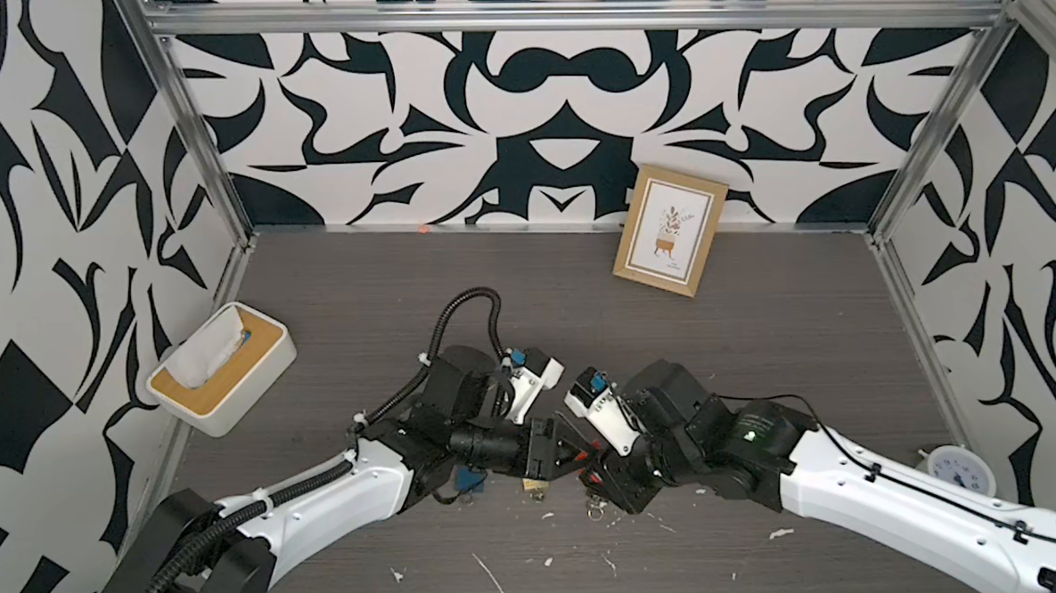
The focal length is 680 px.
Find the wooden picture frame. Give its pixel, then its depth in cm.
(672, 227), 111.6 cm
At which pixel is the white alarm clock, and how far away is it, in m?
(961, 464), 0.924 m
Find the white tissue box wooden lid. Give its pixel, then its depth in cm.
(205, 383), 97.2 cm
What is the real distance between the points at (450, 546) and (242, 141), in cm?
74.7
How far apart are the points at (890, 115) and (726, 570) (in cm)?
77.9
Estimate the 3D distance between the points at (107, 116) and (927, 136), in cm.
123.8
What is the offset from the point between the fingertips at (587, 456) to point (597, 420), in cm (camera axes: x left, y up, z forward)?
-0.4, 5.7, -8.3
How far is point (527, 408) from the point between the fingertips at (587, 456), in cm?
10.7
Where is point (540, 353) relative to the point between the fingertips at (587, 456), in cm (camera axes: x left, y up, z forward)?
5.6, 12.2, 0.0
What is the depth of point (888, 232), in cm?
126.8
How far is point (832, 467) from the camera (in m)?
0.52
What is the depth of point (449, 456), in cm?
66.8
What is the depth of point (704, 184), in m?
1.10
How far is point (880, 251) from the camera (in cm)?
127.8
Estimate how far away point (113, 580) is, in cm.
45.0
